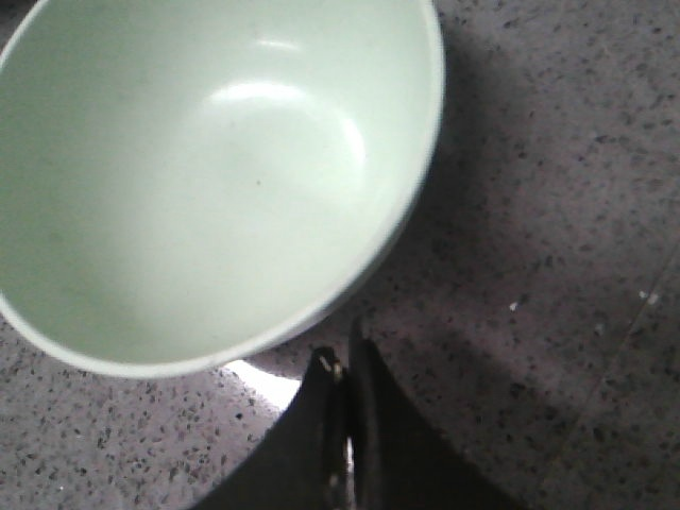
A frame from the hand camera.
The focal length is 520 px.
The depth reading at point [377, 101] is 15.9 centimetres.
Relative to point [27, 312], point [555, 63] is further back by 4.3 centimetres.
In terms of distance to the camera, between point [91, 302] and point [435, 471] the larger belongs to point [91, 302].
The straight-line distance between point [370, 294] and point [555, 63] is 9.6 centimetres.
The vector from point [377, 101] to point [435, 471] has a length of 11.6 centimetres.
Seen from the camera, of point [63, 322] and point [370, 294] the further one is point [370, 294].
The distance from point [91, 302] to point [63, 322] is 1.7 centimetres.
